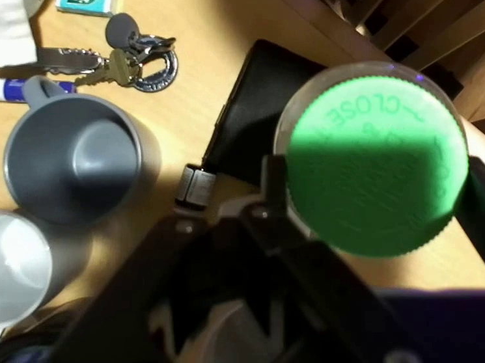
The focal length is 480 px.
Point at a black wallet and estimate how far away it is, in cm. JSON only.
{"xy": [276, 71], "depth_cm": 37.9}
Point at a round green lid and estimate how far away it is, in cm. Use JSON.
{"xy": [377, 157], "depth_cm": 15.6}
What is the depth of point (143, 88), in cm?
39.2
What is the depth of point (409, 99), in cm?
15.2
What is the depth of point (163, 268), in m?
0.099
